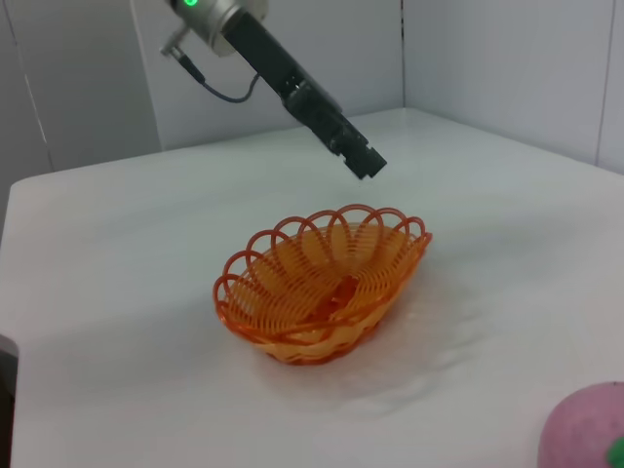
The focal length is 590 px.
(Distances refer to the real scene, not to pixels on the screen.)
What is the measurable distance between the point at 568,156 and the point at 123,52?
762 millimetres

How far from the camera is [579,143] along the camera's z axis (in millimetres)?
667

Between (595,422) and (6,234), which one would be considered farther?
(6,234)

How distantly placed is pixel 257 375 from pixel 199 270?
6.32 inches

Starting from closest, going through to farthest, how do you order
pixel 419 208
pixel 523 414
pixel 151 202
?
pixel 523 414
pixel 419 208
pixel 151 202

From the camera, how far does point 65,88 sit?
1.040 metres

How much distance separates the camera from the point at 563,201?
1.827 ft

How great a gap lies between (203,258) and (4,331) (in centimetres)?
15.9

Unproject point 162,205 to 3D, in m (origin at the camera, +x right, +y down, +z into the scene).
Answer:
(-0.171, -0.033, 0.649)

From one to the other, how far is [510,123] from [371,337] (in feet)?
1.591

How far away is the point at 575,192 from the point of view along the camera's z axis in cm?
57.2

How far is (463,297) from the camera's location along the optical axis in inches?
16.31

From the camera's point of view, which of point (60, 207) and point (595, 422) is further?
point (60, 207)

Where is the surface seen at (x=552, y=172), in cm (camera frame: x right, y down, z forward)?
(24.9, -6.8, 63.3)

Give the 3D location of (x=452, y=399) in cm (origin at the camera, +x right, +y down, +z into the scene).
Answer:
(7.3, 8.9, 32.1)

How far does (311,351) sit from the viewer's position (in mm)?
335

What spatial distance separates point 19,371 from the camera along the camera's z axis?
0.381 metres

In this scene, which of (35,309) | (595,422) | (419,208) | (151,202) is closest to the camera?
(595,422)

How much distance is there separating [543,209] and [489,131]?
28.6 cm

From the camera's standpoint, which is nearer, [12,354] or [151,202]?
[12,354]

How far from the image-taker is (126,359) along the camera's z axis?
38.4 cm

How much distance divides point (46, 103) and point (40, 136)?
0.199 ft

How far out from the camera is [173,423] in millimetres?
323
